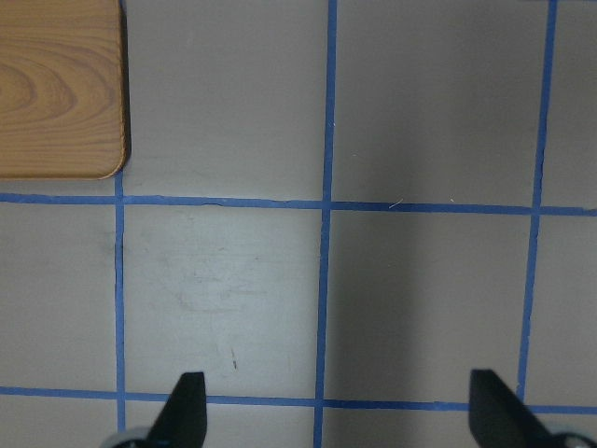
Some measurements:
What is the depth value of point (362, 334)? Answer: 51 centimetres.
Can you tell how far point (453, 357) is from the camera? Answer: 51 centimetres.
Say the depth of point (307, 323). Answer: 51 centimetres.
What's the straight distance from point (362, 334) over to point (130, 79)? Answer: 40 centimetres.
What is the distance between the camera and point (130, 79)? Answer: 49 centimetres.
